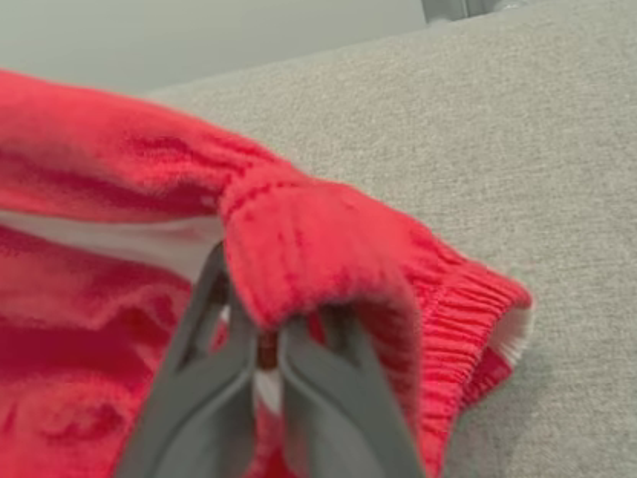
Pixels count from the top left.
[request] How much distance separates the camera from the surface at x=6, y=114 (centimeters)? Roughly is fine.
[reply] Approximately 12 cm
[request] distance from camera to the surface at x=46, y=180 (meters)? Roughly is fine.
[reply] Approximately 0.13 m
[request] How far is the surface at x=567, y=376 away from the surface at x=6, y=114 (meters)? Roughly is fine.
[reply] Approximately 0.16 m
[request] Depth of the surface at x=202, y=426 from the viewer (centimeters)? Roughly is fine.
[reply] Approximately 7 cm
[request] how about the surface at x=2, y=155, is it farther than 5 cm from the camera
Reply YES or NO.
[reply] YES
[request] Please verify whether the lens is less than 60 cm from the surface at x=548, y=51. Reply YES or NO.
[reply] YES
